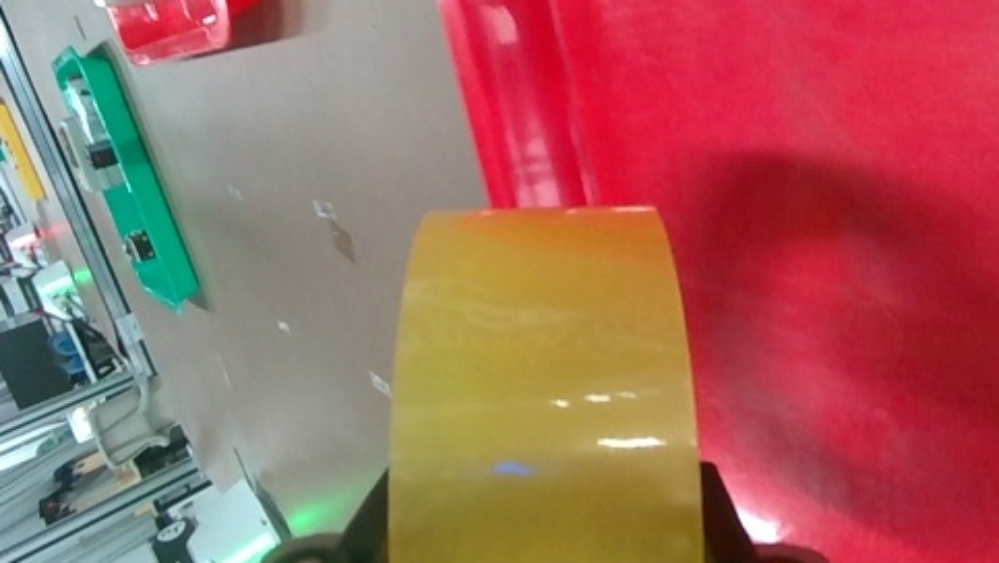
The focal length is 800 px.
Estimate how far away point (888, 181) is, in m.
0.193
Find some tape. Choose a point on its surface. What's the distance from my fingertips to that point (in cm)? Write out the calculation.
Where the fingertips would meet: at (562, 499), depth ≈ 16.4 cm
Tape: at (549, 394), depth ≈ 13.0 cm
Ahead = object depth - fingertip depth = 13.0 - 16.4 = -3.4 cm
Right of the fingertips ≈ 0.0 cm
Down from the fingertips ≈ -3.0 cm
Straight-line distance = √(ahead² + right² + down²) = √((-3.4)² + 0.0² + (-3.0)²) = 4.5 cm
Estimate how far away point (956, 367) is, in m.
0.197
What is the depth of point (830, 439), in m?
0.239
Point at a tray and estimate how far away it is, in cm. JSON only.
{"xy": [981, 123], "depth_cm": 17.1}
